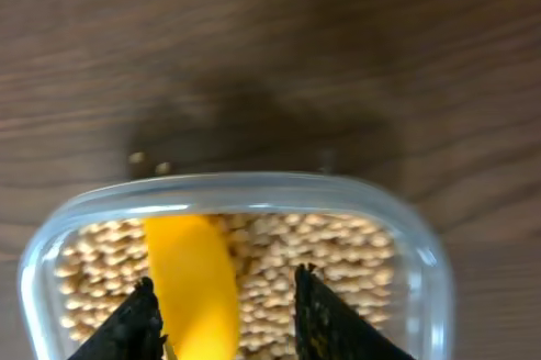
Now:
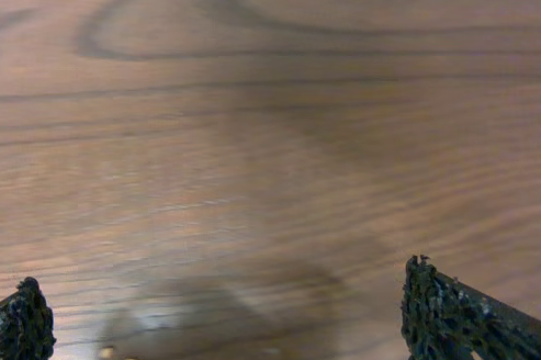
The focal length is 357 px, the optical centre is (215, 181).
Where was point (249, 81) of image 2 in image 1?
out of view
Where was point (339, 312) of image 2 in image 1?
[412, 105]
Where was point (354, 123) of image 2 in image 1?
out of view
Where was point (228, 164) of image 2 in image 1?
out of view
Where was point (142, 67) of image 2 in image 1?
out of view
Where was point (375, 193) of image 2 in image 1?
out of view
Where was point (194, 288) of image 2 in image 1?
[236, 81]
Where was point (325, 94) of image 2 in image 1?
out of view
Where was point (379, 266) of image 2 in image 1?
[472, 46]
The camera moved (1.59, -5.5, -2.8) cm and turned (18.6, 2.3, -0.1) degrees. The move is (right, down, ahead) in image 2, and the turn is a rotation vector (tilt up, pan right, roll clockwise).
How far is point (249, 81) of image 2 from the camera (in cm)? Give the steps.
Match in image 1: out of view, so can't triangulate
Depth by eye ≈ 22.2 cm
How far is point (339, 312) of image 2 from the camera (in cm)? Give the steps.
Match in image 1: (412, 105)
Lens distortion: small
With the camera's turn undone = (412, 105) rotated by (-18.6, -2.3, 0.1) degrees = (391, 223)
Parallax in y = 223 - 312 = -89 px
Pixels from centre = 223 - 181 = 42 px
Depth = (focal length × move down - pixels from centre × move ahead) / parallax = (357 × (-5.5) - 42 × (-2.8)) / (-89) = (-1963.5 - (-117.6)) / (-89) = -1845.9 / (-89) = 20.7 cm
